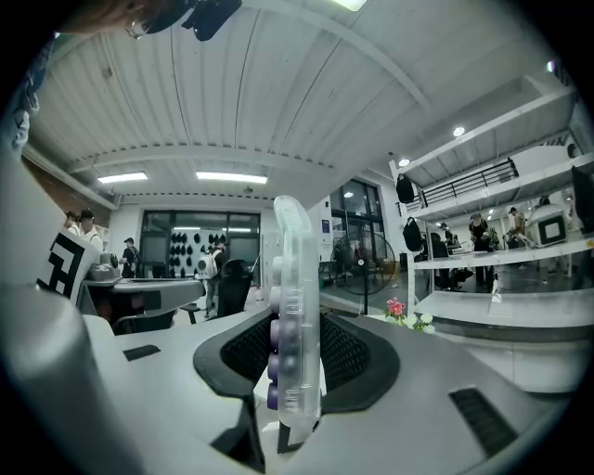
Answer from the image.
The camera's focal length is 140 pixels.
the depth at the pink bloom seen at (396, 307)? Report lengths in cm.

About 53.0 centimetres from the camera.

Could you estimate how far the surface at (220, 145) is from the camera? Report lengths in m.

About 1.750 metres from the camera.

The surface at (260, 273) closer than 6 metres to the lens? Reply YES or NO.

YES.

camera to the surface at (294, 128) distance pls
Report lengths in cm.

Its depth is about 163.5 centimetres.

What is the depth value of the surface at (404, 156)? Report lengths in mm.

It's roughly 4434 millimetres from the lens.

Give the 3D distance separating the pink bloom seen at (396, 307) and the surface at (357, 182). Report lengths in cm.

That's roughly 690.9 centimetres.

